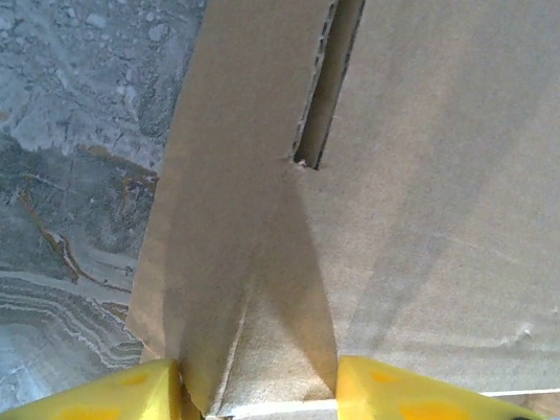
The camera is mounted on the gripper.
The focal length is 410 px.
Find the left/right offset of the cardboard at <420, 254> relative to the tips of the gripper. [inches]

That's 1.7 in right.

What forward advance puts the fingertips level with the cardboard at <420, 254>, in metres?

I'd say 0.027 m.

